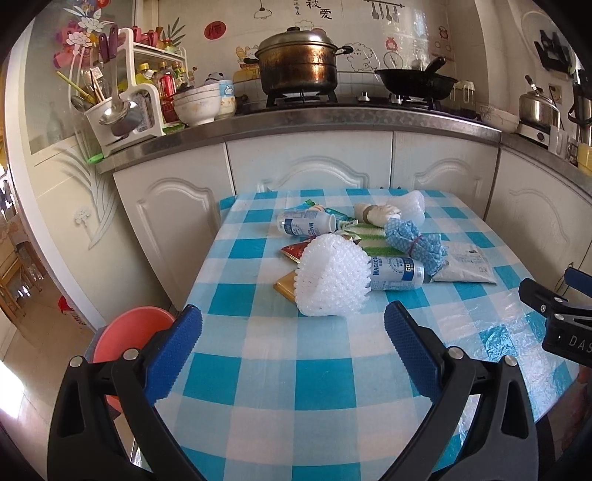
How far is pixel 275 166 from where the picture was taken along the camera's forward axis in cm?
53.1

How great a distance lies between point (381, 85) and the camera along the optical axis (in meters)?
0.799

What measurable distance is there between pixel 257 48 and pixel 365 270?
1.029m

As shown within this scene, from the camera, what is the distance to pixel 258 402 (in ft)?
0.556

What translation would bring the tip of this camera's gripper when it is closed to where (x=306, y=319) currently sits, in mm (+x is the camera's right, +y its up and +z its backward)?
(16, -54, -119)

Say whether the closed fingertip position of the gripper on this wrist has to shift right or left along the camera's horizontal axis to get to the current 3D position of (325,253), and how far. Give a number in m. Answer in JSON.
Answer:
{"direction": "right", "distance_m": 0.031}

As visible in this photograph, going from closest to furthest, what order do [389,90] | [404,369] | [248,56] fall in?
[404,369], [389,90], [248,56]

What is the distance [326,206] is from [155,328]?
1.465 feet

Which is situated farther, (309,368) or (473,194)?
(473,194)

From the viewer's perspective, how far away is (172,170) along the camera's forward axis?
1.729 ft

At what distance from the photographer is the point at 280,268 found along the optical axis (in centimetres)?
32.6

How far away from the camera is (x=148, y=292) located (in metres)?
0.789

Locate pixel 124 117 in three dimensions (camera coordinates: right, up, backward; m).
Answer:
(-0.424, 0.312, -0.390)

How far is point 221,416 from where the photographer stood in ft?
0.508

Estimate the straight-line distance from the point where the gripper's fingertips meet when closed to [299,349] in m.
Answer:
0.116

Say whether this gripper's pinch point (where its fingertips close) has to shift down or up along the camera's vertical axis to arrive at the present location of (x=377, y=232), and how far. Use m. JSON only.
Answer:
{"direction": "up", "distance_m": 0.049}

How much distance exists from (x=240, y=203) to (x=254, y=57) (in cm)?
74.9

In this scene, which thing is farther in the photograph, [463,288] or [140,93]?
[140,93]

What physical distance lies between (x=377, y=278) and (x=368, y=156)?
0.370m

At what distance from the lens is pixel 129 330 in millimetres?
357

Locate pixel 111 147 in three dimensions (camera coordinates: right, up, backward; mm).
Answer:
(-525, 274, -458)

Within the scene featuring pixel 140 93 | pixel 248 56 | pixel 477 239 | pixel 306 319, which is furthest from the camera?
pixel 248 56

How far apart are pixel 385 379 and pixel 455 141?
0.612m

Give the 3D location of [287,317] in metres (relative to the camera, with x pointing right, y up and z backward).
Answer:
(-0.006, -0.088, -0.253)

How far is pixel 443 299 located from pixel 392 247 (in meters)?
0.108

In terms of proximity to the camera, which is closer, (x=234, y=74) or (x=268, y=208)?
(x=268, y=208)

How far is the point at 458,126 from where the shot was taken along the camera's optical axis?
41.5cm
